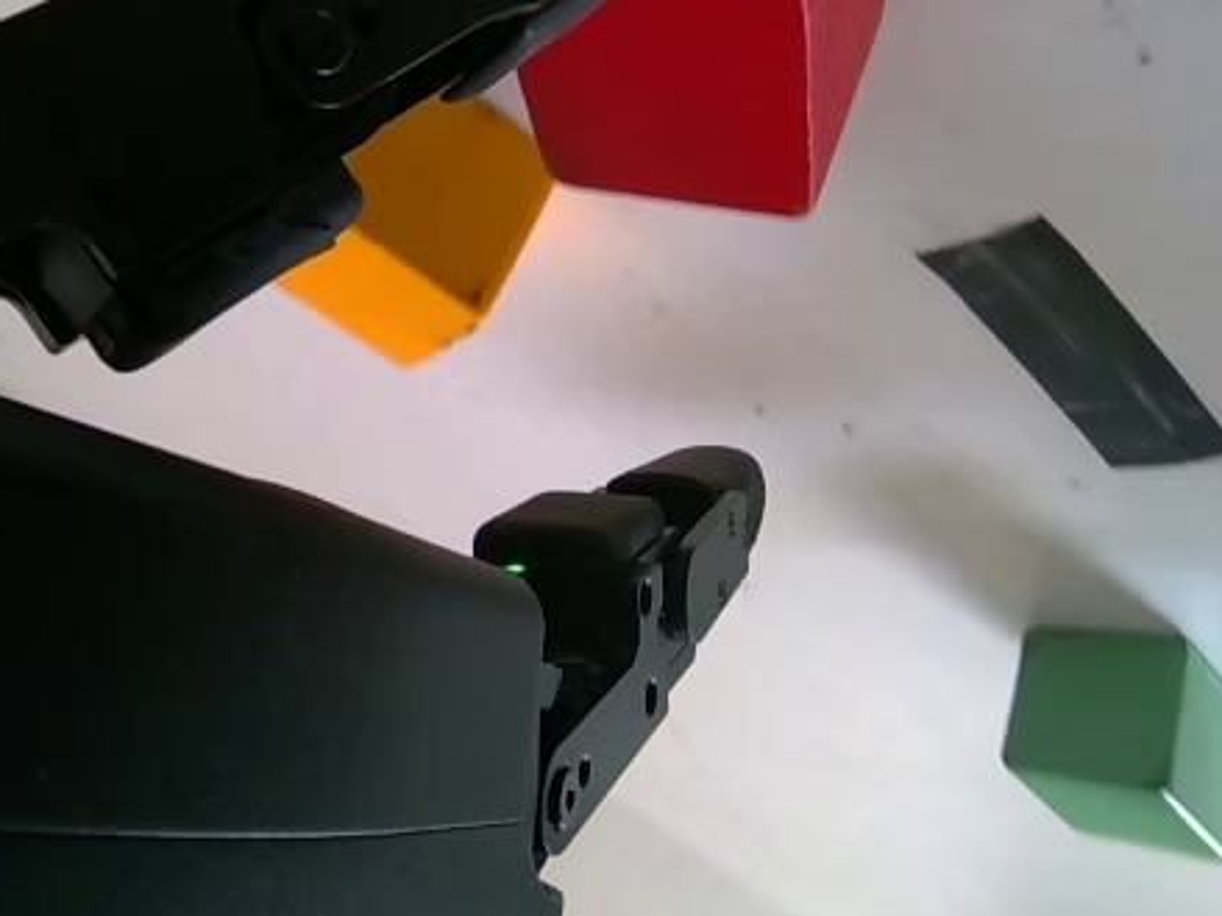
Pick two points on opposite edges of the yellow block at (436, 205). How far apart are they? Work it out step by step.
Physical span ~ 6.5 cm
Edge pixels: (362, 338), (491, 107)
Apparent span = sqrt((491 - 362)**2 + (338 - 107)**2) = 265 px
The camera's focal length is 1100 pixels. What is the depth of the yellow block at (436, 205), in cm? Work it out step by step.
Depth = focal length * physical span / apparent span = 1100 * 6.5 / 265 = 27.0 cm
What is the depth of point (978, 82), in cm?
20.2
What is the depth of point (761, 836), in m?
0.673
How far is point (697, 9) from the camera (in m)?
0.150
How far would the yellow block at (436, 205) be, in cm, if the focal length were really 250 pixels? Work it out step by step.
Depth = focal length * physical span / apparent span = 250 * 6.5 / 265 = 6.1 cm
